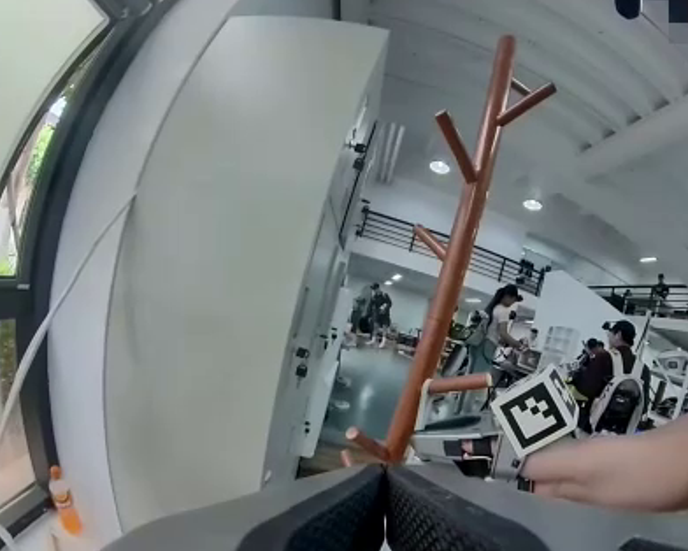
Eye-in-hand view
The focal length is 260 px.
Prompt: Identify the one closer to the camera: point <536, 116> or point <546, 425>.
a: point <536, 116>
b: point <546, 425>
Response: b

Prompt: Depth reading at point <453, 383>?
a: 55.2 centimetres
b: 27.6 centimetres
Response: b

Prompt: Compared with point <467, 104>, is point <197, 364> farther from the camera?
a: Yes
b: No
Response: b

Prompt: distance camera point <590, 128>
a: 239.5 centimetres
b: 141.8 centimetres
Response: b

